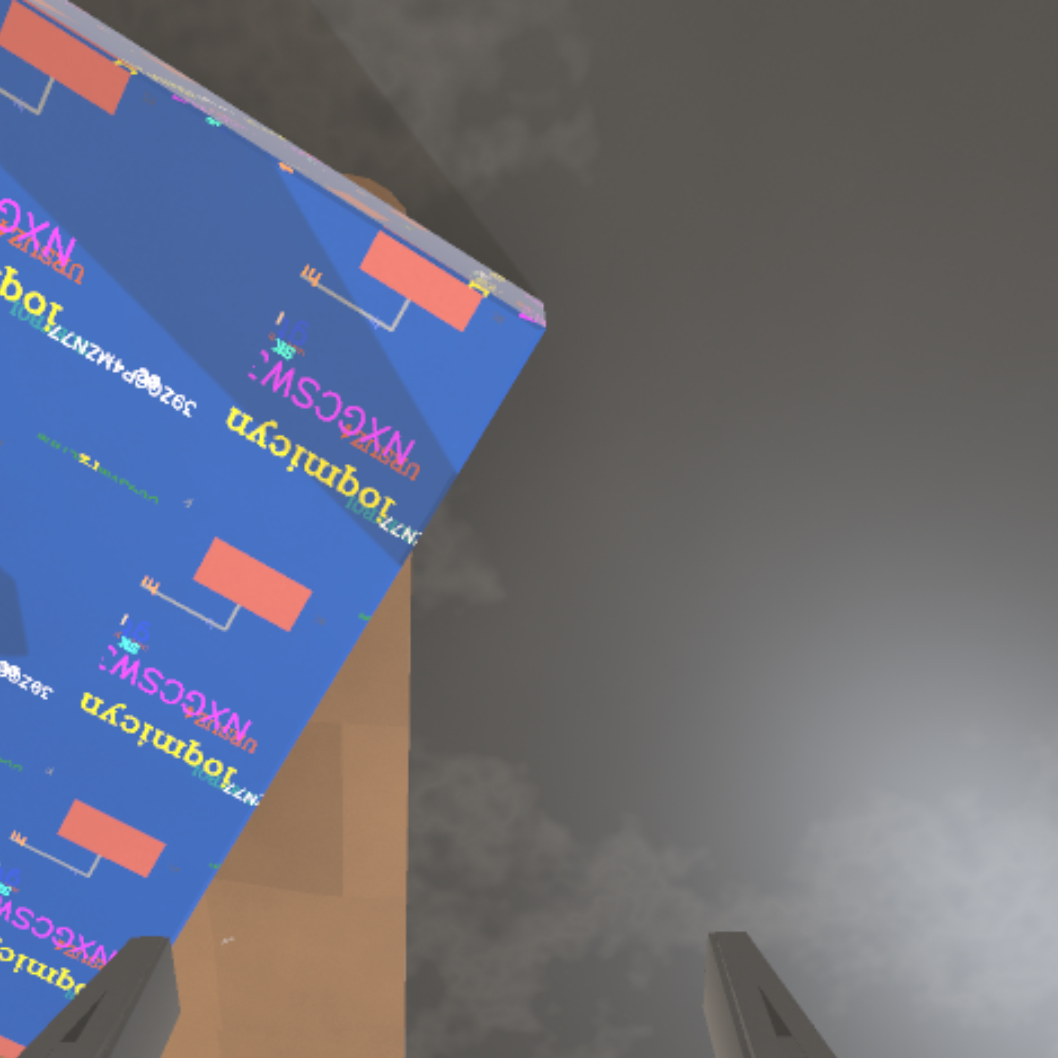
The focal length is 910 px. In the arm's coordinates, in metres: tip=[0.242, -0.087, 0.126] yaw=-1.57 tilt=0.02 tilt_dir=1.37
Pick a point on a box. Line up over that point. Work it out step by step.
Box: pixel (84, 486)
Where the gripper would land: (487, 627)
Gap right in the picture ~ -0.055 m
Gap up in the picture ~ 0.056 m
Picture right, in the arm's axes = (cos(yaw), sin(yaw)) = (cos(-1.57), sin(-1.57)) = (0.001, -1.000)
Picture up, in the arm's axes = (-sin(yaw), cos(yaw)) = (1.000, 0.001)
Move = gap right * picture right + gap up * picture up = -0.055 * (0.001, -1.000) + 0.056 * (1.000, 0.001) = (0.056, 0.055) m
Goal = tip + move = (0.242, -0.087) + (0.056, 0.055) = (0.298, -0.032) m
Distance to move = sqrt(0.056**2 + 0.055**2) = 0.078 m
Lined up before moving (within 0.02 m)? 0.078 >= 0.02, so no
